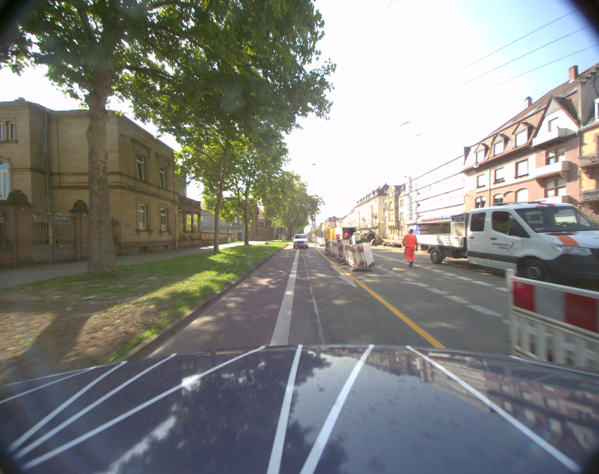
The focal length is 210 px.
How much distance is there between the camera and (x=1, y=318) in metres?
4.00

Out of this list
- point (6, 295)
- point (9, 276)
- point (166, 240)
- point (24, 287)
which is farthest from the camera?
point (166, 240)

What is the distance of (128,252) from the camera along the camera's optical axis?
1476cm

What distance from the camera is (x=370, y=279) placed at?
7.69 metres

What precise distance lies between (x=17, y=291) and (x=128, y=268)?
3649 millimetres

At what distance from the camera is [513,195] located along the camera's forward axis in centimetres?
2780

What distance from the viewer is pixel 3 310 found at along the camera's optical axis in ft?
14.6

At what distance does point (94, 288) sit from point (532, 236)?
12.0 m

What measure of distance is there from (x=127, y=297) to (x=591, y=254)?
10.8m

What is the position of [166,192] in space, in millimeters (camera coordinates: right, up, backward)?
(-12209, 4251, -19117)

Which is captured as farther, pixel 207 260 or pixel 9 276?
pixel 207 260

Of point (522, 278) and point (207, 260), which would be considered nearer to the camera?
point (522, 278)

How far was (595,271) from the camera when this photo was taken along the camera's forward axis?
14.8 feet

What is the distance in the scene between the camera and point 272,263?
13275 millimetres

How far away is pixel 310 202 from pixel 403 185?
3079 centimetres

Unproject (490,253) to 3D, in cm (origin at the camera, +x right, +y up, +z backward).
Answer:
(602, -44, -666)

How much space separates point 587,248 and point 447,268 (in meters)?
4.59

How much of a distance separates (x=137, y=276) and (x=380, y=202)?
77745 mm

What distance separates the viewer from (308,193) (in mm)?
59520

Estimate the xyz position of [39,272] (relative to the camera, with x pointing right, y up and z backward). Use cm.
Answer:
(-1098, -140, -884)

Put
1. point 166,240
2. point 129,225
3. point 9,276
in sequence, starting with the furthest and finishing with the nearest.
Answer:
point 166,240 → point 129,225 → point 9,276

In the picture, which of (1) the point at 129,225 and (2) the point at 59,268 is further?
(1) the point at 129,225

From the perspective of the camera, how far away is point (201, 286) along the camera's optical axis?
669 centimetres
